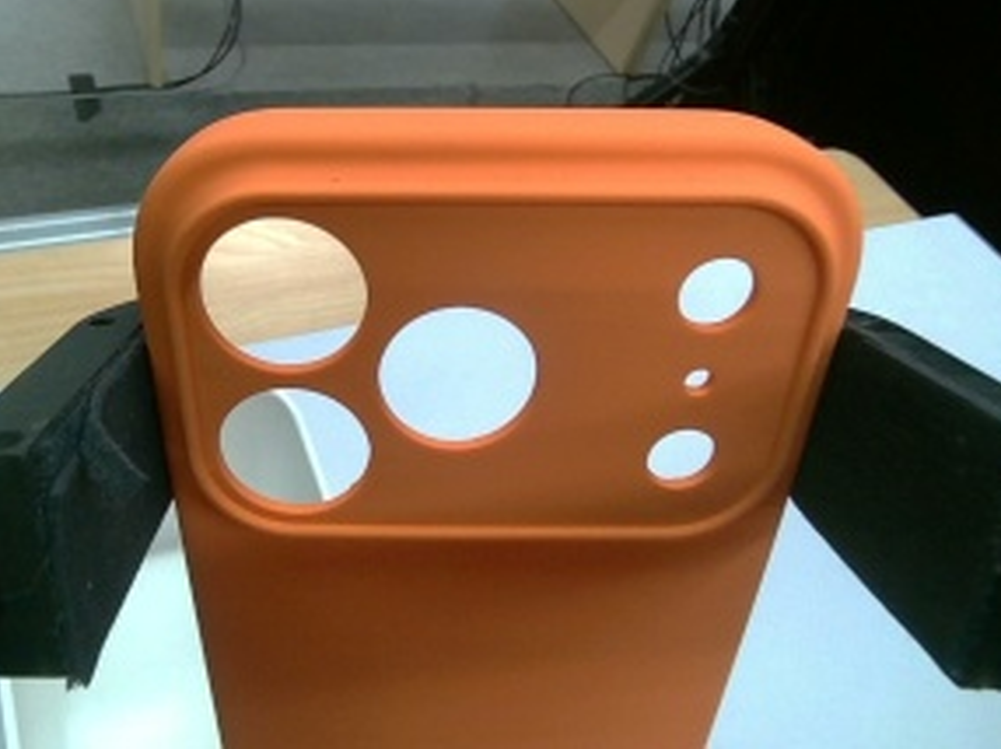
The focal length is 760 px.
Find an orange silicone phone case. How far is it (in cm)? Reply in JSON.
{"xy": [495, 603], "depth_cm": 9.4}
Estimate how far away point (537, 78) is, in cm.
188.8
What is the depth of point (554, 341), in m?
0.080
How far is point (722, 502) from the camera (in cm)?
8.8
